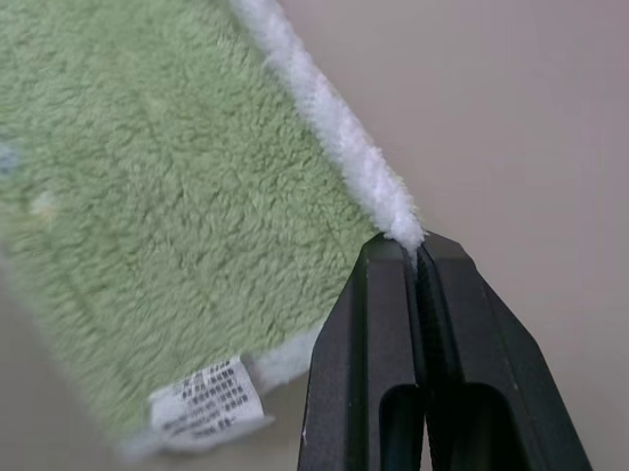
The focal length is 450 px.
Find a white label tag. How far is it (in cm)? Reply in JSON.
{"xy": [210, 407], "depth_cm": 9.7}
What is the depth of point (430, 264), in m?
0.078
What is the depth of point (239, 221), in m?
0.105
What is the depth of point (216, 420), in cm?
9.7
